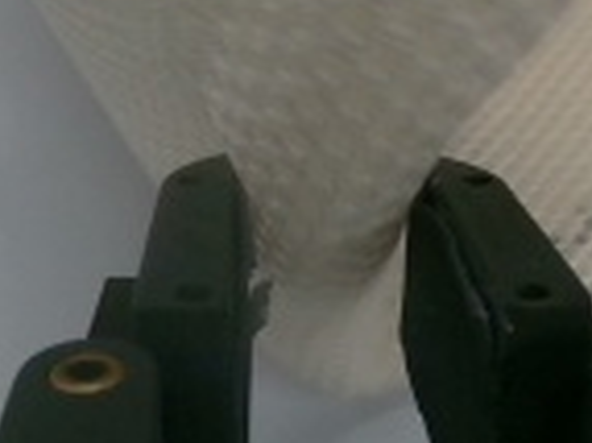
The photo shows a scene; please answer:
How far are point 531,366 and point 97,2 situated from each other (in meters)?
0.10

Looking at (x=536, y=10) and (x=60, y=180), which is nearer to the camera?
(x=536, y=10)

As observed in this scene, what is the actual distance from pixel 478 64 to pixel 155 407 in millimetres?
45

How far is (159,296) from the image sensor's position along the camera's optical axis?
7.7 centimetres

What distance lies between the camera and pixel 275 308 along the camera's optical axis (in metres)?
0.14

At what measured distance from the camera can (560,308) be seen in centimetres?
7.7

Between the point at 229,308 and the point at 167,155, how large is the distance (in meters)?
0.09

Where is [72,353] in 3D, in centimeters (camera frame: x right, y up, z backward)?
(-1.8, -1.1, -7.3)

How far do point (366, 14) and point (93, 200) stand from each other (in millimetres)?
99

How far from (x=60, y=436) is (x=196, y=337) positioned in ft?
0.05

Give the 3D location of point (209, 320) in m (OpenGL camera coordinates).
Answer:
(-0.007, -0.008, -0.076)

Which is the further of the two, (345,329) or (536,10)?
(345,329)

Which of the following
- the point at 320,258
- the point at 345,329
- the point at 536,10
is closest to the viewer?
the point at 536,10

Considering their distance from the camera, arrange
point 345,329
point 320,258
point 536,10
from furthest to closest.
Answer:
point 345,329, point 320,258, point 536,10

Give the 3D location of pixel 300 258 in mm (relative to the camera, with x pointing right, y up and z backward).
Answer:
(0, -5, -116)

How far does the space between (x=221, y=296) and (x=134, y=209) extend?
101 mm

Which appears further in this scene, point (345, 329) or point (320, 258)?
point (345, 329)

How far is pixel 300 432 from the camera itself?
0.539 ft

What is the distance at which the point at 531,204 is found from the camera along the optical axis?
18.6 cm

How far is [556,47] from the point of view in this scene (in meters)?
0.21

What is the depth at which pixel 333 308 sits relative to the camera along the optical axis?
0.456 ft

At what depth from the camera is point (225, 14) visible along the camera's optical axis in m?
0.10

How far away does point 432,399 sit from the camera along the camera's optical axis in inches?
3.76
